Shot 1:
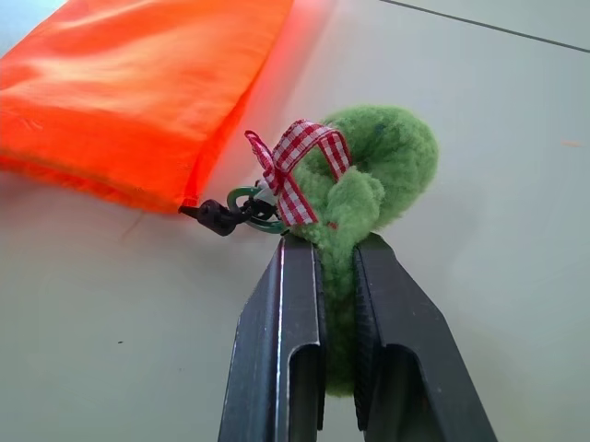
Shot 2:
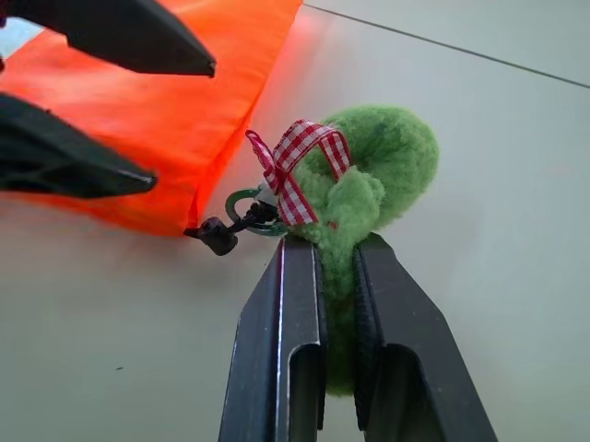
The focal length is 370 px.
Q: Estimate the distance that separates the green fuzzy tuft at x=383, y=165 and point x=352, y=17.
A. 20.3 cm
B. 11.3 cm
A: A
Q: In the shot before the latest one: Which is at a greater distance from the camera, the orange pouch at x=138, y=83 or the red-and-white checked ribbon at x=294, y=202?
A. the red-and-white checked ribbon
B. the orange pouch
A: B
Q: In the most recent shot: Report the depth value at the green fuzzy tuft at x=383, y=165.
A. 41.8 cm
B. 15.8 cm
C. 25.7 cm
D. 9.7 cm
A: D
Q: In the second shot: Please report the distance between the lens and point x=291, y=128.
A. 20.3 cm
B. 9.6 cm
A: B
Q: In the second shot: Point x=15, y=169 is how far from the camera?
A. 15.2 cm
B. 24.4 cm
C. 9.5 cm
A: C
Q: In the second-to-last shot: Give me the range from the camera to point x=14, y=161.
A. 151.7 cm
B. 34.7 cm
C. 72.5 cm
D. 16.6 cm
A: D
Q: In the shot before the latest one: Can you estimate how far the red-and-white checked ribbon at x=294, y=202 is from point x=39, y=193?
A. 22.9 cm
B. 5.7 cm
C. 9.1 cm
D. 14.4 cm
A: D
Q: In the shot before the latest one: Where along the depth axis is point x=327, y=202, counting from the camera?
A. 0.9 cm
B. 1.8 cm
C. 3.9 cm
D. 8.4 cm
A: D
